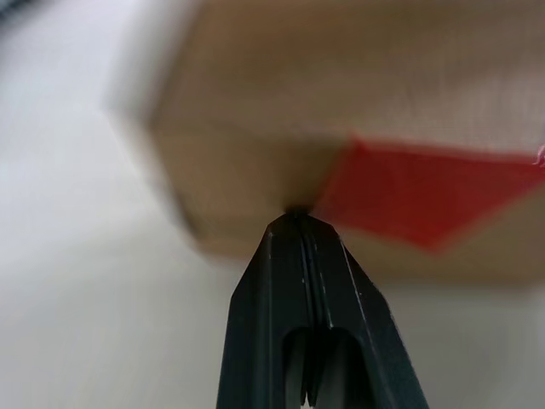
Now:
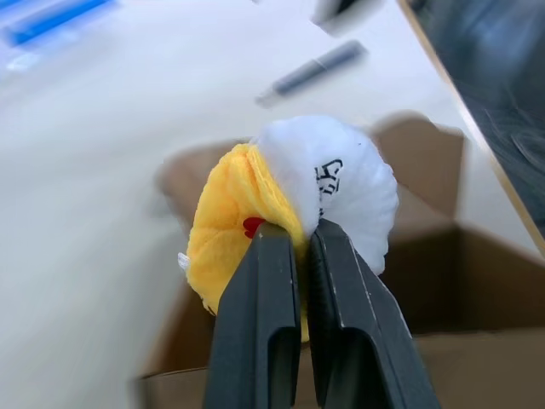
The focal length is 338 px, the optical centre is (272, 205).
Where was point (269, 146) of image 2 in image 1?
moved
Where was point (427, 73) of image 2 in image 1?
out of view
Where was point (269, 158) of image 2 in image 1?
moved
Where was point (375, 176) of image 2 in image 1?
moved
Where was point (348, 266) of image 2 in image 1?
on the gripper
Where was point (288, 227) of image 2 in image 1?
moved
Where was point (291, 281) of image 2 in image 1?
on the gripper
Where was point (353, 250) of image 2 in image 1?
on the gripper
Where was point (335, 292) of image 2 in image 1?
on the gripper
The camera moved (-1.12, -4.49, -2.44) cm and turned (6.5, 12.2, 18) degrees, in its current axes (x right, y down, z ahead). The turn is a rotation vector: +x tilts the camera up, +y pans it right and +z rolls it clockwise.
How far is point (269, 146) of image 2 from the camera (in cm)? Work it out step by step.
In image 1: it moved, so can't triangulate
Depth by eye ≈ 9.8 cm
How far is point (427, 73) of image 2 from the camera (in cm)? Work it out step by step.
In image 1: out of view, so can't triangulate
Depth by eye ≈ 34.6 cm
